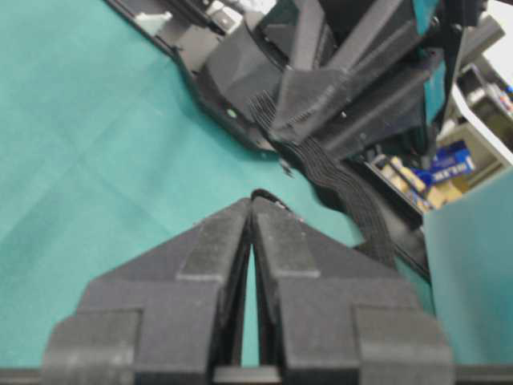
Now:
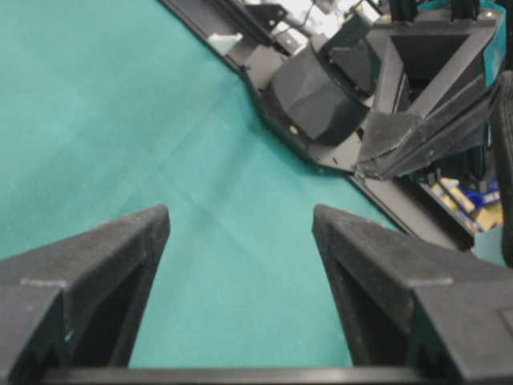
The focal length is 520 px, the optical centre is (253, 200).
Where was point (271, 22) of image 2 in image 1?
[205, 2]
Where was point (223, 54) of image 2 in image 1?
[152, 34]
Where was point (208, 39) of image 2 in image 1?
[135, 19]
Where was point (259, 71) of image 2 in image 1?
[193, 52]
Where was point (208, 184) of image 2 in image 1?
[138, 175]
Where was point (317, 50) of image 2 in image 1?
[251, 27]
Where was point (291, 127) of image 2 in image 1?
[229, 110]
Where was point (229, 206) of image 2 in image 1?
[163, 197]
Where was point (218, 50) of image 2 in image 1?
[147, 31]
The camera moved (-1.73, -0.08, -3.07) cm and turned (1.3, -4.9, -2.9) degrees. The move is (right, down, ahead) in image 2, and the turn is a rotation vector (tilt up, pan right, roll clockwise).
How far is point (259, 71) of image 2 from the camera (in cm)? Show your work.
Match in image 1: (193, 52)
Lens distortion: small
Without the rotation = (193, 52) rotated by (-1.3, 4.9, 2.9) degrees = (245, 64)
Shift in x = 245 - 259 = -14 px
Pixels from centre = 245 - 253 = -8 px
Depth = (focal length × move right - pixels from centre × move ahead) / shift = (520 × (-1.73) - (-8) × (-3.07)) / (-14) = (-899.6 - 24.56) / (-14) = -924.16 / (-14) = 66.0 cm
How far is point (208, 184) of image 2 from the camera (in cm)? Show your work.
Match in image 1: (138, 175)
Lens distortion: small
Without the rotation = (138, 175) rotated by (-1.3, 4.9, 2.9) degrees = (185, 183)
Shift in x = 185 - 208 = -23 px
Pixels from centre = 185 - 253 = -68 px
Depth = (focal length × move right - pixels from centre × move ahead) / shift = (520 × (-1.73) - (-68) × (-3.07)) / (-23) = (-899.6 - 208.76) / (-23) = -1108.36 / (-23) = 48.2 cm
